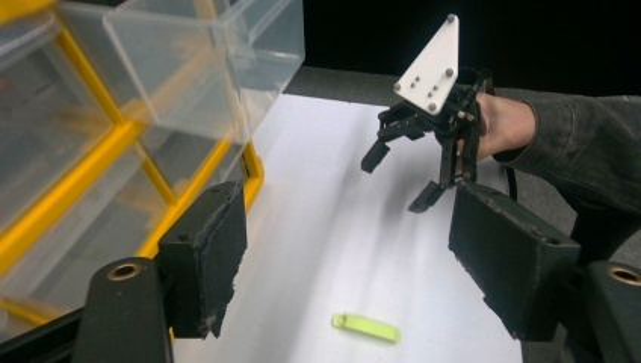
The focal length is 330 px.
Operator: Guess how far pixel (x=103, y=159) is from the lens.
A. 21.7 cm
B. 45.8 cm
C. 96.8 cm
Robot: A
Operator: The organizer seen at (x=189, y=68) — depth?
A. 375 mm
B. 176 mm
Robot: B
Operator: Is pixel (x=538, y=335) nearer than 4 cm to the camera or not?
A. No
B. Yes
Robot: A
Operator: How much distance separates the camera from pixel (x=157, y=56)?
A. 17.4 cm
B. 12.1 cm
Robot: A
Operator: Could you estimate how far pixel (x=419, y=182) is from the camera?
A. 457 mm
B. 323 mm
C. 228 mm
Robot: A
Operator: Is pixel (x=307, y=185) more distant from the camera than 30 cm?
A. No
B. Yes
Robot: B
